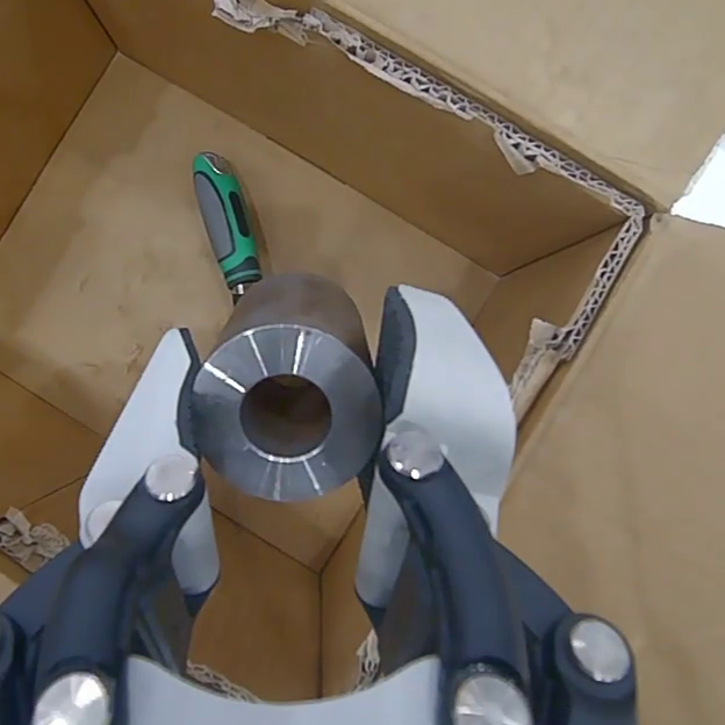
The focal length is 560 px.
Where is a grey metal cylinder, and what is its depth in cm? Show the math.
Location: (275, 358)
Edge pixels: (194, 396), (374, 379)
Size in the image = √((374 - 194)² + (396 - 379)²) = 181 px
Real size ≈ 3.5 cm
Depth = focal length × real size / size in the image = 560 × 3.5 / 181 = 10.8 cm
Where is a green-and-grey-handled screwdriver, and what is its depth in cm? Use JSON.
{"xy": [219, 195], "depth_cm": 33.6}
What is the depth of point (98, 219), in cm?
36.1
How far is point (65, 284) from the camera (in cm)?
36.0
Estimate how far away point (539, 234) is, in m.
0.26
